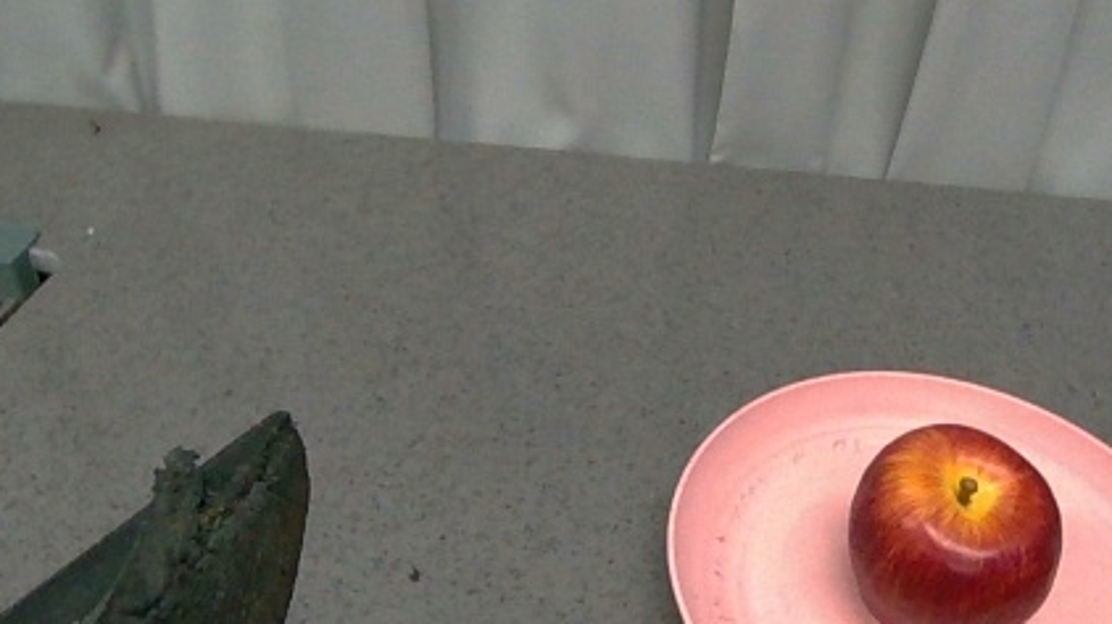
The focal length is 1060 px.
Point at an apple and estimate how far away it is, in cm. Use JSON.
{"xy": [952, 533], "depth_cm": 38.4}
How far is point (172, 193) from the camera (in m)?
0.685
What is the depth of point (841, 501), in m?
0.475
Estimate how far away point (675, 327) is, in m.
0.595
